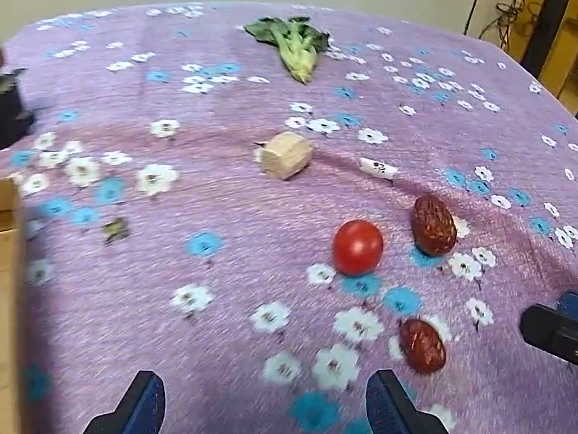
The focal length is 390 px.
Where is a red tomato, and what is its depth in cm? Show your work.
Pixel: (357, 247)
Endpoints: (358, 219), (358, 275)
Apparent size = 275 - 219 = 56 px
True size ~ 3.2 cm
Distance from the camera = focal length * true size / apparent size = 390 * 3.2 / 56 = 22.3 cm
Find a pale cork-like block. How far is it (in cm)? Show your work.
Pixel: (284, 154)
Endpoints: (274, 136), (297, 173)
Apparent size = sqrt((297 - 274)**2 + (173 - 136)**2) = 44 px
True size ~ 3.0 cm
Distance from the camera = focal length * true size / apparent size = 390 * 3.0 / 44 = 26.6 cm
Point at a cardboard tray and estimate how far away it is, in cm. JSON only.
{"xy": [14, 304], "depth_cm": 16.1}
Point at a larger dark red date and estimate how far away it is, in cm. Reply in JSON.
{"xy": [434, 225], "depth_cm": 23.0}
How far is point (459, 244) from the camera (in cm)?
25.3
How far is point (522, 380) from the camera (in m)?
0.193
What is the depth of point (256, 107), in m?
0.333
